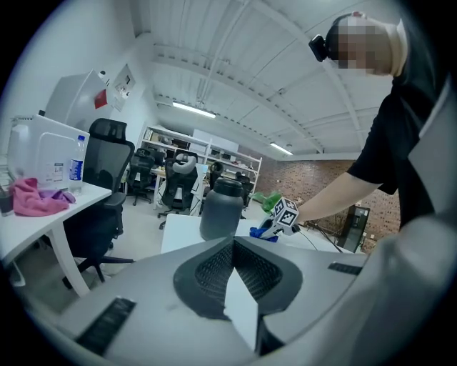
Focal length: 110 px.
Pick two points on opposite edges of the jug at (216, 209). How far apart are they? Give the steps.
Actual size ≈ 13.2 cm
Edges: (202, 206), (241, 215)
Apparent size = √((241 − 202)² + (215 − 206)²) = 40 px
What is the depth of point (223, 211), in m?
0.33
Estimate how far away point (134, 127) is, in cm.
186.2
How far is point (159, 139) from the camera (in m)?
2.93
